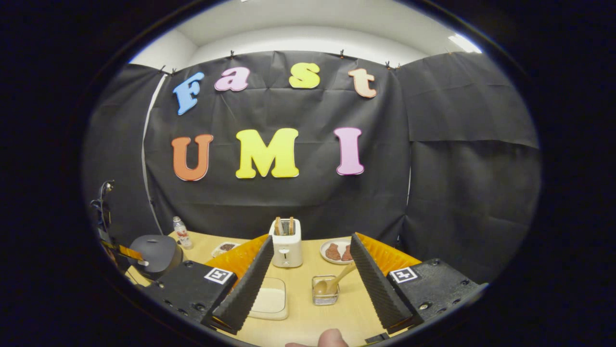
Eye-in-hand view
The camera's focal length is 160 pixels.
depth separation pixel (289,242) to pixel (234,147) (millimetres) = 288
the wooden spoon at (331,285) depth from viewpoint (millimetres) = 330
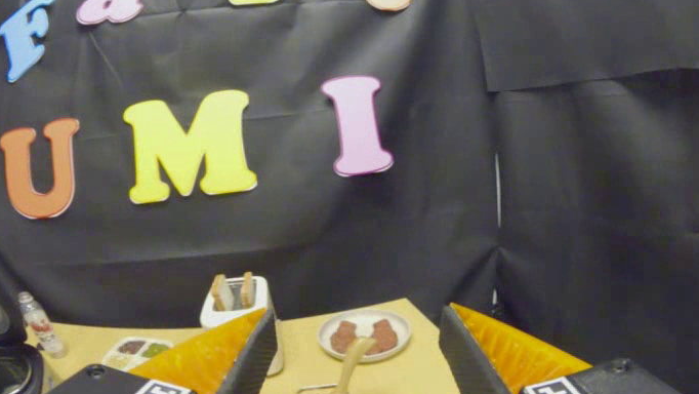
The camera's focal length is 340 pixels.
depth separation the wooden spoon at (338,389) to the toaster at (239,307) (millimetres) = 196
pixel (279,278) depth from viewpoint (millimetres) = 865
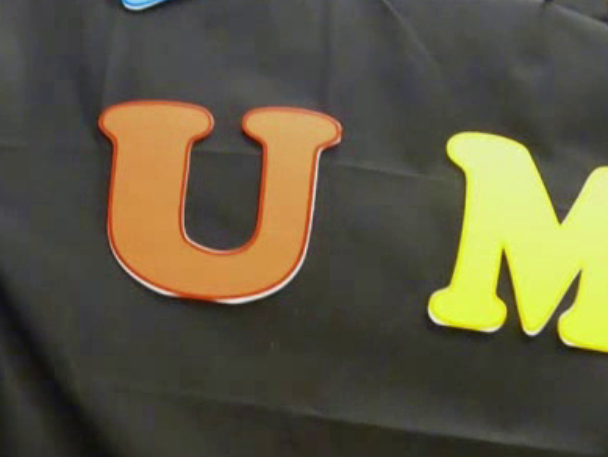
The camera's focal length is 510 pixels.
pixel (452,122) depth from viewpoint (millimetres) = 663
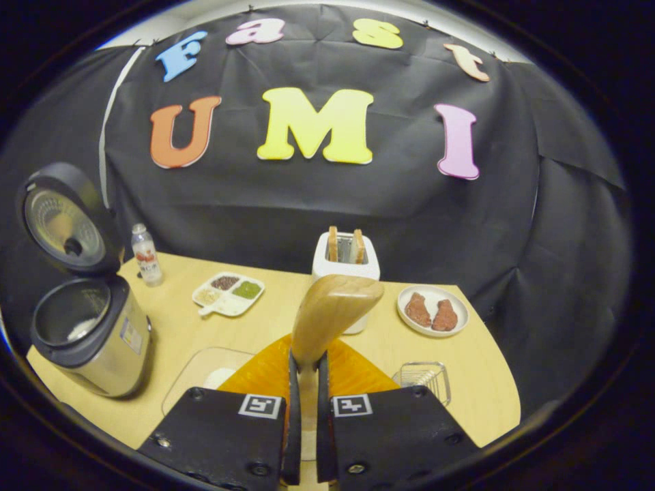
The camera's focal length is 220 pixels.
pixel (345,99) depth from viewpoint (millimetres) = 567
